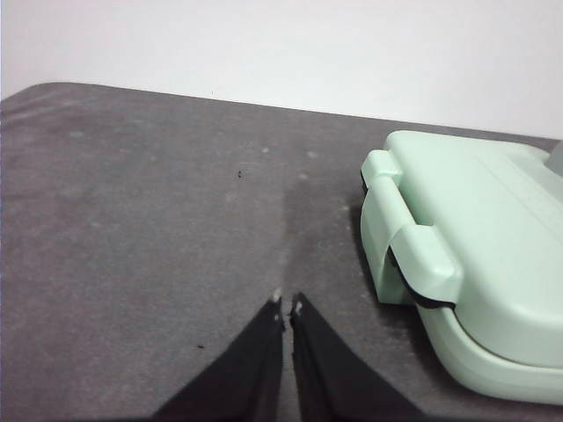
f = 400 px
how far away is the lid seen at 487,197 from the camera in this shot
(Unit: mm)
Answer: Around 288 millimeters.
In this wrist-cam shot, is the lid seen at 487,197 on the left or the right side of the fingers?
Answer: Right.
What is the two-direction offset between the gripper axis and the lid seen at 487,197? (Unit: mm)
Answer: 142 millimeters to the right and 20 millimeters down.
